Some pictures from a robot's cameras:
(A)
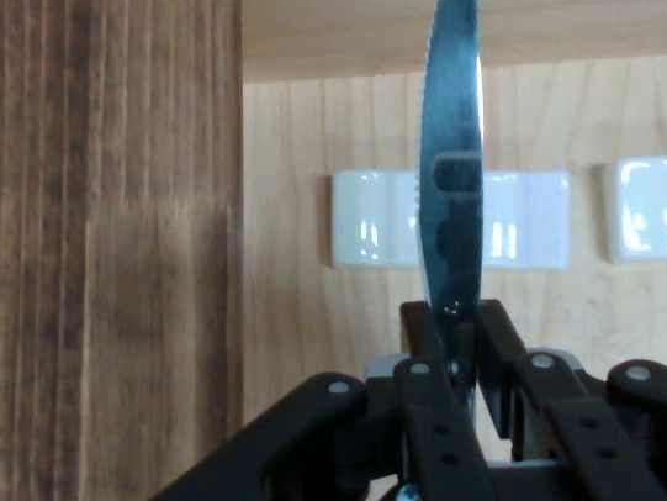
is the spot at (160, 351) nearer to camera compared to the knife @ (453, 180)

Nope.

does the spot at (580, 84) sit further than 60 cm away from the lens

Nope.

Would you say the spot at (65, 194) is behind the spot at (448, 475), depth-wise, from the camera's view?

Yep.

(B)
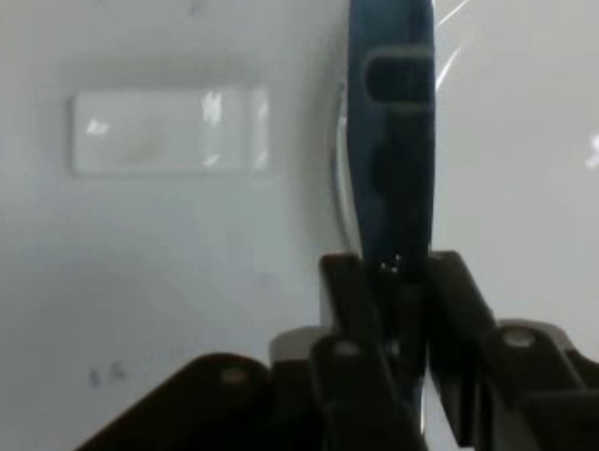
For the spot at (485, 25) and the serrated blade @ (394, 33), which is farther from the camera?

The spot at (485, 25).

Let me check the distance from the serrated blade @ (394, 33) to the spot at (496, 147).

20.6 cm.

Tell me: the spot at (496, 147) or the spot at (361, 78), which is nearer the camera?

The spot at (361, 78).

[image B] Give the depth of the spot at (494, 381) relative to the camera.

14.1 cm.

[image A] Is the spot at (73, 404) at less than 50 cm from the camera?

Yep.

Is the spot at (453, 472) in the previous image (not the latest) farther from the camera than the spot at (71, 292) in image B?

Nope.

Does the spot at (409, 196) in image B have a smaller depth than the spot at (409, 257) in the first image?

Yep.

